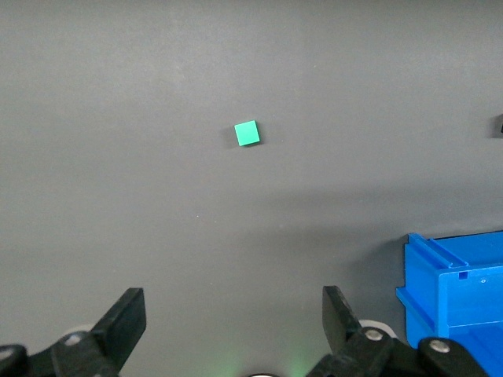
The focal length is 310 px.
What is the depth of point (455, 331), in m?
0.625
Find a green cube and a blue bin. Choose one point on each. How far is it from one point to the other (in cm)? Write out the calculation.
Green cube: at (247, 133), depth ≈ 52.0 cm
Blue bin: at (453, 308), depth ≈ 61.6 cm
Offset across the image ≈ 53.8 cm
Depth offset = 61.6 - 52.0 = 9.6 cm
Distance = sqrt(offset across the image^2 + depth offset^2) = sqrt(53.8^2 + 9.6^2) = 54.6 cm
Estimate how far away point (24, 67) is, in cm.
51.8
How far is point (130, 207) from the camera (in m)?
0.574
